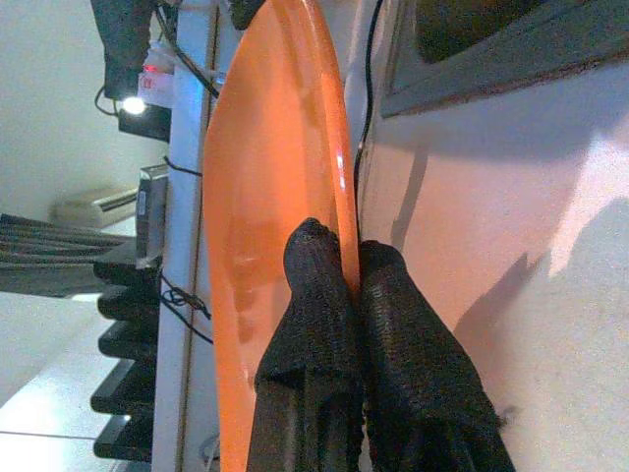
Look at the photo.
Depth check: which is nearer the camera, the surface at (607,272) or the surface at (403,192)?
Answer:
The surface at (607,272)
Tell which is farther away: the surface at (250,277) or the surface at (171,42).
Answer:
The surface at (171,42)
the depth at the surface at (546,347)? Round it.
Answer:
13 cm
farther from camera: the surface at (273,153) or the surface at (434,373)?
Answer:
The surface at (273,153)
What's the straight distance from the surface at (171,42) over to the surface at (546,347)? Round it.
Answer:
45 cm
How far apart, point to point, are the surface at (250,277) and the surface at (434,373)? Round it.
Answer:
18 cm
